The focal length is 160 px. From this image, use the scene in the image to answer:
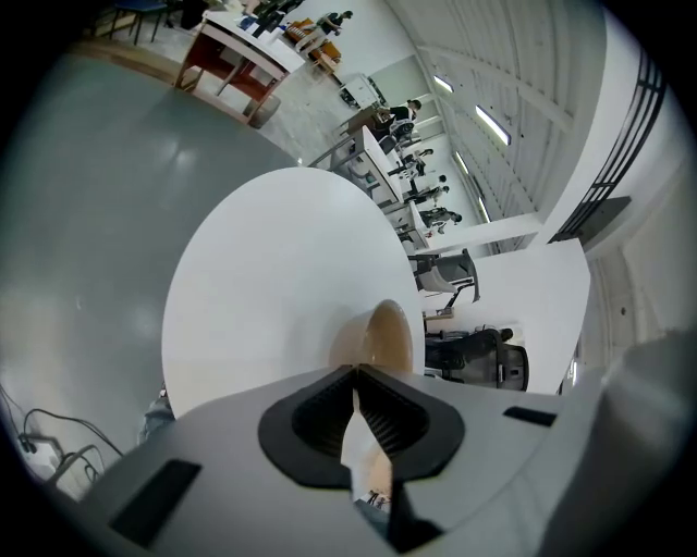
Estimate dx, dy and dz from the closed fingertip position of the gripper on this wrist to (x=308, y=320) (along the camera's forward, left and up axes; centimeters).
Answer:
(3.3, 4.6, 1.8)

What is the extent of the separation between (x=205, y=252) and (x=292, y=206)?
91 millimetres

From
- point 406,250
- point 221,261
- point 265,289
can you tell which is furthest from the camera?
point 406,250

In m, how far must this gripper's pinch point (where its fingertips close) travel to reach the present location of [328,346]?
0.056

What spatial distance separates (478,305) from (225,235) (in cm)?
340.6

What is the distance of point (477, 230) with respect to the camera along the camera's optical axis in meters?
2.070

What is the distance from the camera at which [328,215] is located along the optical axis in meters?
0.190

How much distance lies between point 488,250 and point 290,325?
212.04 inches

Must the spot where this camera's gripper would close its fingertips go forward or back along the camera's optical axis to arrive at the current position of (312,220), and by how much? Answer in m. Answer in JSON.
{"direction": "forward", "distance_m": 0.056}

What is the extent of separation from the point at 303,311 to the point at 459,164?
252.75 inches

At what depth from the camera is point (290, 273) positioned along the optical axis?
0.135m

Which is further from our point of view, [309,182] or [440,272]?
[440,272]

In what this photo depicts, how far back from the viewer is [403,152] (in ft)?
16.501

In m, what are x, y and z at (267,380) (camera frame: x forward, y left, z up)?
(0.100, 0.060, -0.070)

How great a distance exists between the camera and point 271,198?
0.415 ft

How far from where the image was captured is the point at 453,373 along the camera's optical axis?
0.865 metres

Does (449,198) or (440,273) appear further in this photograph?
(449,198)

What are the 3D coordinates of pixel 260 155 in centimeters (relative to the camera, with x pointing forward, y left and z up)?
(80.8, 56.6, 79.8)

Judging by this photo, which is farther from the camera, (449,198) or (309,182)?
(449,198)

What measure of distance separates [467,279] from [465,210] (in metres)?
3.559

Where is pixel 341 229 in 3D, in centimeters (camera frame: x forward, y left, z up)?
(20.7, 1.2, 6.8)

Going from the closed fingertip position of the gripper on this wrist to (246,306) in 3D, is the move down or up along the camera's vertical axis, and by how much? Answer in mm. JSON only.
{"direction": "up", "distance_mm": 37}

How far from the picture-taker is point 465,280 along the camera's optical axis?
1760mm

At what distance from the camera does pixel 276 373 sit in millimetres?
106

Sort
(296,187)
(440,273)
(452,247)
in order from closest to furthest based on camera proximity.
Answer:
1. (296,187)
2. (440,273)
3. (452,247)

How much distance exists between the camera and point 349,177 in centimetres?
140.8

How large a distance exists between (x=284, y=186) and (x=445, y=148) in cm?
689.3
